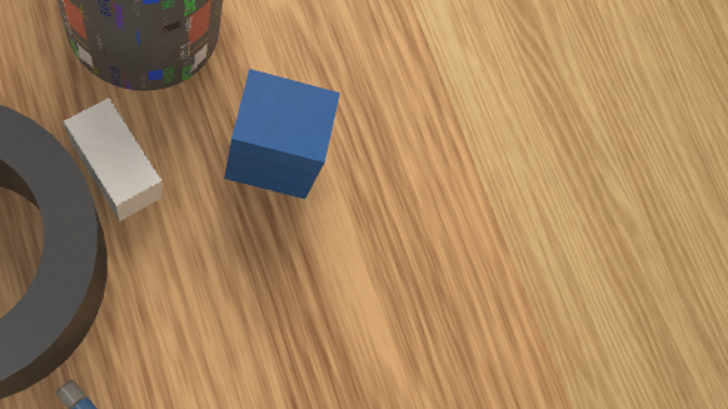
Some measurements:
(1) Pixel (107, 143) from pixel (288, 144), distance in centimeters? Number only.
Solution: 7.8
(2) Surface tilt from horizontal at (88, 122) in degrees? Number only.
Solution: 0
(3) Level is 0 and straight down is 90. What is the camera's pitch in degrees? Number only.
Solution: 69
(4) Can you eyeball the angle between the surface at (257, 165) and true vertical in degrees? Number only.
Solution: 0
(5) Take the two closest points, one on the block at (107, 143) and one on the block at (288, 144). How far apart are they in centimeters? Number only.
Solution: 2.9
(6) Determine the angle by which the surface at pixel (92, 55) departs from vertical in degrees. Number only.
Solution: 0
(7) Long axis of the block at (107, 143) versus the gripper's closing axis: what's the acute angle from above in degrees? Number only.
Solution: 57
